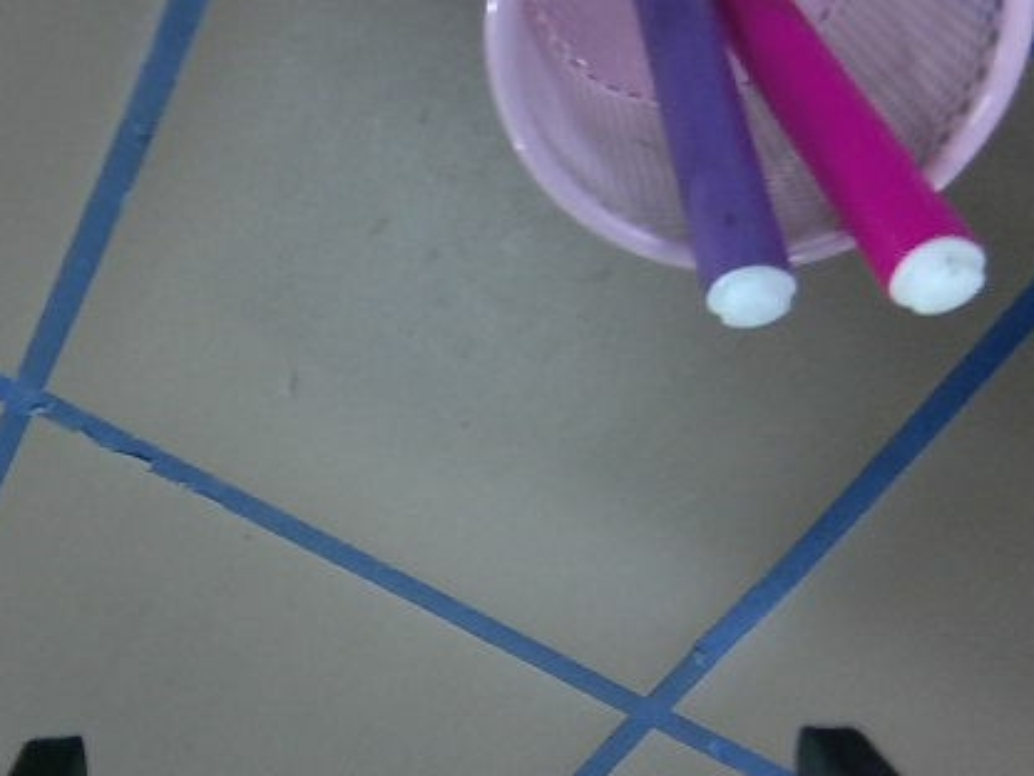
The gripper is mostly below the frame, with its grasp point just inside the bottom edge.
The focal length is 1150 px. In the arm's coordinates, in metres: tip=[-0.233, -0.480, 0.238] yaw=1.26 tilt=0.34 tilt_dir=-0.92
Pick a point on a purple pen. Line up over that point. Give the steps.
Purple pen: pixel (692, 93)
Going straight down, the gripper lands at: (526, 245)
Error right in the image ~ 0.039 m
Error up in the image ~ 0.069 m
Image right, in the arm's axes = (cos(yaw), sin(yaw)) = (cos(1.26), sin(1.26)) = (0.306, 0.952)
Image up, in the arm's axes = (-sin(yaw), cos(yaw)) = (-0.952, 0.306)
Move = error right * image right + error up * image up = 0.039 * (0.306, 0.952) + 0.069 * (-0.952, 0.306) = (-0.054, 0.058) m
Goal = tip + move = (-0.233, -0.480) + (-0.054, 0.058) = (-0.287, -0.422) m
Length of the move = sqrt((-0.054)**2 + 0.058**2) = 0.079 m
Lined up before moving (within 0.02 m)? 0.079 >= 0.02, so no
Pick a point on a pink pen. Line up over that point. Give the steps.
Pink pen: pixel (823, 113)
Going straight down, the gripper lands at: (526, 245)
Error right in the image ~ 0.066 m
Error up in the image ~ 0.067 m
Image right, in the arm's axes = (cos(yaw), sin(yaw)) = (cos(1.26), sin(1.26)) = (0.306, 0.952)
Image up, in the arm's axes = (-sin(yaw), cos(yaw)) = (-0.952, 0.306)
Move = error right * image right + error up * image up = 0.066 * (0.306, 0.952) + 0.067 * (-0.952, 0.306) = (-0.044, 0.083) m
Goal = tip + move = (-0.233, -0.480) + (-0.044, 0.083) = (-0.277, -0.397) m
Length of the move = sqrt((-0.044)**2 + 0.083**2) = 0.094 m
Lined up before moving (within 0.02 m)? 0.094 >= 0.02, so no
